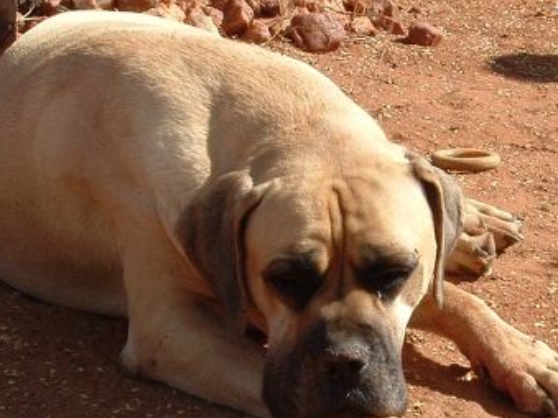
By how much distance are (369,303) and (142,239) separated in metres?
0.84

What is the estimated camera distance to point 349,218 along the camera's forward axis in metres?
4.15

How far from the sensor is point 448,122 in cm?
680

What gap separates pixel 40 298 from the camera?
517 centimetres

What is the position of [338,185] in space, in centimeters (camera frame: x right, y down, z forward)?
(14, -6, 423)

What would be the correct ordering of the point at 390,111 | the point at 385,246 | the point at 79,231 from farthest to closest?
1. the point at 390,111
2. the point at 79,231
3. the point at 385,246

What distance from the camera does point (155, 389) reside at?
4.60 m

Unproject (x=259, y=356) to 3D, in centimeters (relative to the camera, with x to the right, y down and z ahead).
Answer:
(-5, 38, 449)

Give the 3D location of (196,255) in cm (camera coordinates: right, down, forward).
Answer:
(-21, 12, 440)

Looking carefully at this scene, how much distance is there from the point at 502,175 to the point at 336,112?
1846 mm

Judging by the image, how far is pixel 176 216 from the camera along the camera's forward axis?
4.52m

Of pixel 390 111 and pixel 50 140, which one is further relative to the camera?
pixel 390 111

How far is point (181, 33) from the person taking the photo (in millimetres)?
5245

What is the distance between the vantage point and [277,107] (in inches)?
181

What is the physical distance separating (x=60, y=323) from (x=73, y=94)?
0.66 m

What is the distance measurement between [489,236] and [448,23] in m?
2.95

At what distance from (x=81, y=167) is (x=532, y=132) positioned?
251cm

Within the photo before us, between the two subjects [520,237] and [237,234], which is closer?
[237,234]

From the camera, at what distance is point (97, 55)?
5.01 meters

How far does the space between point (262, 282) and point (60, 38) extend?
143 cm

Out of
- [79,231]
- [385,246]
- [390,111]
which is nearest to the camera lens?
[385,246]

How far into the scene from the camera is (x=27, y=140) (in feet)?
16.8

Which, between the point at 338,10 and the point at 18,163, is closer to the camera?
the point at 18,163
